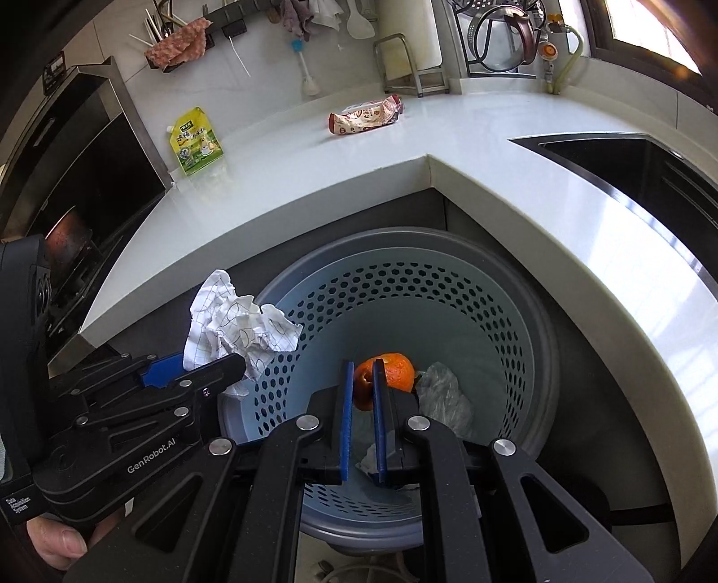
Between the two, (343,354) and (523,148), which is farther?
(343,354)

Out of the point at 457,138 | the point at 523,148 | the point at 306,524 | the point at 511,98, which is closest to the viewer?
the point at 306,524

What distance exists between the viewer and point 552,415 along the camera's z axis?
12.7cm

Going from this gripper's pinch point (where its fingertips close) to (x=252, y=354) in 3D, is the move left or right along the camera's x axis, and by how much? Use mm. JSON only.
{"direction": "left", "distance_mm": 70}

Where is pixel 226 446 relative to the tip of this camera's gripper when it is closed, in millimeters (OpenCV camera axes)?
(-40, 4, -64)

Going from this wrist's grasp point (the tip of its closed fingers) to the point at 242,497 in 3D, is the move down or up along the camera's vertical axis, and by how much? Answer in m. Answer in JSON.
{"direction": "down", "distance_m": 0.018}

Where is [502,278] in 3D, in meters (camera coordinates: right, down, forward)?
(0.114, -0.022, 0.200)

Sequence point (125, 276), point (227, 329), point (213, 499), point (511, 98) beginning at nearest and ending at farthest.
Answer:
point (213, 499) < point (227, 329) < point (125, 276) < point (511, 98)

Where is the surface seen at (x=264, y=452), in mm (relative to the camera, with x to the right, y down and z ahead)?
(-26, 40, 64)

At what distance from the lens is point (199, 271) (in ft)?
0.800

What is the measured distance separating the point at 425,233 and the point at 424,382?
0.214 meters

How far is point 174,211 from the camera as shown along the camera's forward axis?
0.370 m

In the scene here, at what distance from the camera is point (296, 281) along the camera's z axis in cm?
27.4

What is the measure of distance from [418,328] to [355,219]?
161mm

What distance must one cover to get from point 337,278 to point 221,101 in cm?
66.8

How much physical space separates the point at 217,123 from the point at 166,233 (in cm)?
49.4

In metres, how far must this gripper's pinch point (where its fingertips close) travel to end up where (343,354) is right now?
0.235

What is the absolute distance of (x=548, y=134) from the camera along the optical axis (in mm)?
221

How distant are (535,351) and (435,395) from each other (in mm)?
219

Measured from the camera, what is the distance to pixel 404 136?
27.7cm

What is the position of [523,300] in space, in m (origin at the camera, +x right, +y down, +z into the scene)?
(0.120, -0.004, 0.179)

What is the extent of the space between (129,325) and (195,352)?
0.662ft

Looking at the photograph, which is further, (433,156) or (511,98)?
(511,98)

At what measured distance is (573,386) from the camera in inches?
5.58

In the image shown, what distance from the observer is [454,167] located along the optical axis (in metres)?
0.195

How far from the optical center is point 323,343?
0.334 metres

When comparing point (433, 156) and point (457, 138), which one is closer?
point (433, 156)
